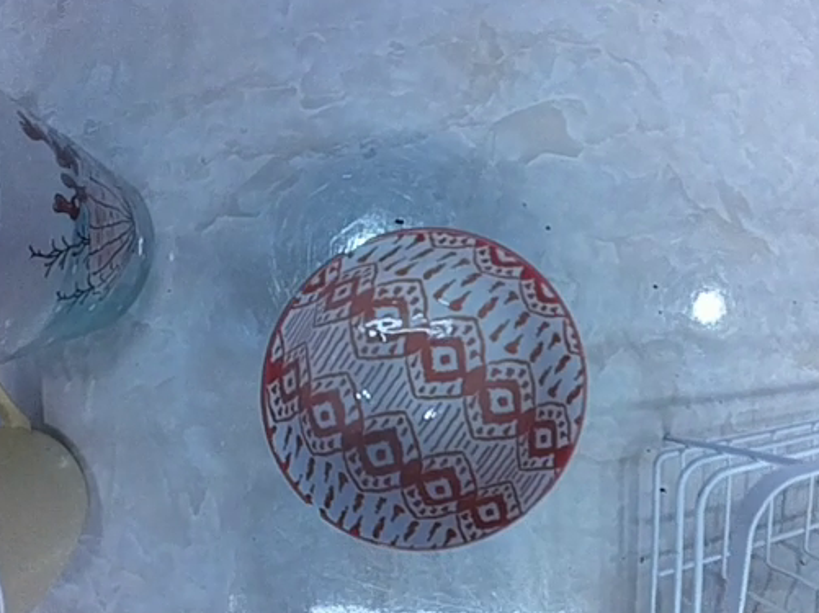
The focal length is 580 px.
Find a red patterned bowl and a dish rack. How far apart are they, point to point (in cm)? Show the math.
Red patterned bowl: at (422, 384), depth ≈ 25.0 cm
Dish rack: at (796, 541), depth ≈ 31.5 cm
Gap in the image plane ≈ 24.7 cm
Depth gap = 31.5 - 25.0 = 6.5 cm
Total distance = sqrt(gap in the image plane^2 + depth gap^2) = sqrt(24.7^2 + 6.5^2) = 25.5 cm
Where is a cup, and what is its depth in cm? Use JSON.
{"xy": [53, 234], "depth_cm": 12.5}
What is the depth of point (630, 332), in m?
0.27
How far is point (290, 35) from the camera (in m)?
0.23
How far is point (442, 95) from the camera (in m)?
0.24
